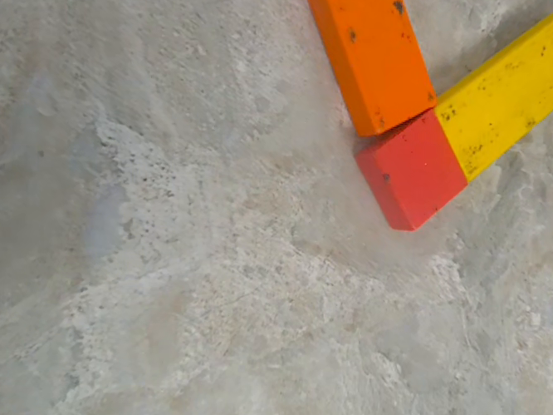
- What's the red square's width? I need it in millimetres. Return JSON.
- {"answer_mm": 32}
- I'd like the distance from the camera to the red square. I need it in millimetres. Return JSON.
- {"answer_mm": 195}
